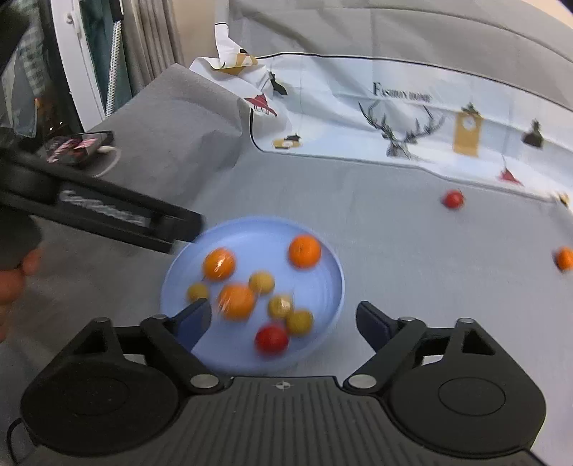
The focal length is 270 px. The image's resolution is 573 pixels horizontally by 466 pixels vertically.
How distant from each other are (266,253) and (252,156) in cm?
25.8

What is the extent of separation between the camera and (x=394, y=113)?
486 mm

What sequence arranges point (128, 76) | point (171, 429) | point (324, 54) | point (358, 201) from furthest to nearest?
point (128, 76)
point (324, 54)
point (358, 201)
point (171, 429)

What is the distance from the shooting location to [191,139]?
36.5 centimetres

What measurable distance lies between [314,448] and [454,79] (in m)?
0.605

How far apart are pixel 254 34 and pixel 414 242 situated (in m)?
0.567

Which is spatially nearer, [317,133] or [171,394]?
[171,394]

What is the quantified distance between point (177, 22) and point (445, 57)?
912mm

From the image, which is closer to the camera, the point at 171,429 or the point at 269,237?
the point at 171,429

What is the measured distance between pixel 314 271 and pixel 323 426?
0.259 m

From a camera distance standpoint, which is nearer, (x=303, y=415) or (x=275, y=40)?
(x=303, y=415)

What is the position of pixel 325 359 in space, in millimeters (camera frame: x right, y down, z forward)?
(39, 113, 237)

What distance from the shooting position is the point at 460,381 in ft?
0.162

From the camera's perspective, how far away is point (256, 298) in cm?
27.6

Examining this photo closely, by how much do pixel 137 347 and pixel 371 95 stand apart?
0.578 metres

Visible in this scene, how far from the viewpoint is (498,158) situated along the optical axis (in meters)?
0.421

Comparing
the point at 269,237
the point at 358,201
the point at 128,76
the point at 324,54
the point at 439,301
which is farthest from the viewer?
the point at 128,76

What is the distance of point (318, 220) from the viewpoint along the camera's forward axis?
37.5 cm

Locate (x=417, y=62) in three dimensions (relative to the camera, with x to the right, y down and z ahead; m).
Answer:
(0.268, -0.359, 0.402)

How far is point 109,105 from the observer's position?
55.5 centimetres

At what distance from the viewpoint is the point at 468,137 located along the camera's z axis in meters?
0.441

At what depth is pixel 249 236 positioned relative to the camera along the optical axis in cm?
34.2

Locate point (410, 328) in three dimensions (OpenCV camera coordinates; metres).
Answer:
(0.044, 0.031, 0.083)
